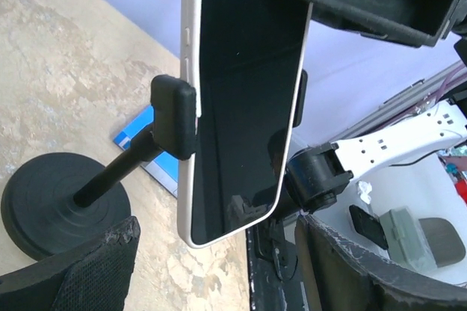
In this picture, the black clamp stand at column 64, row 196 is positioned, with respect to the phone at column 254, row 17, to the left.
In image terms, the vertical direction the black clamp stand at column 64, row 196 must move to reach the phone at column 254, row 17 is up.
the black clamp stand at column 64, row 196 is the destination; in depth from the camera, the phone at column 254, row 17 goes farther
